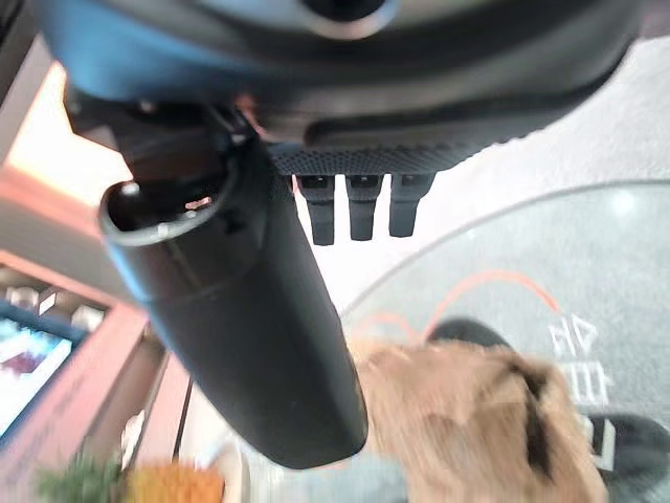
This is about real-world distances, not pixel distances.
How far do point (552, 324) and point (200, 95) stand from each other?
0.793ft

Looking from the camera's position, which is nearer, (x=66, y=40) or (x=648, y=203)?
(x=66, y=40)

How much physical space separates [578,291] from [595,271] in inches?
0.62

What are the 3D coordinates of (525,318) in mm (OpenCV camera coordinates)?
(139, 40, 228)

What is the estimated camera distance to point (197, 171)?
55 millimetres

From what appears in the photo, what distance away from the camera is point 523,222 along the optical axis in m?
0.264

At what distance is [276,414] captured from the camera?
70 mm

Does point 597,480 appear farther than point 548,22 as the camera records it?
Yes

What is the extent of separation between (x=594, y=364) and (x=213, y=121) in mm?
227

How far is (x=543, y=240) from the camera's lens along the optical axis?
0.792ft

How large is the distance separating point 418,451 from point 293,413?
152mm

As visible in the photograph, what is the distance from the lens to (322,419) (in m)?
0.074

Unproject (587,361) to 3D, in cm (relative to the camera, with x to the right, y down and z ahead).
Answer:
(14.8, 5.7, 18.2)

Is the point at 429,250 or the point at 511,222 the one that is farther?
the point at 429,250

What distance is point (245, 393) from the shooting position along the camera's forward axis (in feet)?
0.217

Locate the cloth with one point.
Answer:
(471,418)

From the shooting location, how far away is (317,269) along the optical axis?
7.1 cm

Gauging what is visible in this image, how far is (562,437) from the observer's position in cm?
15.5
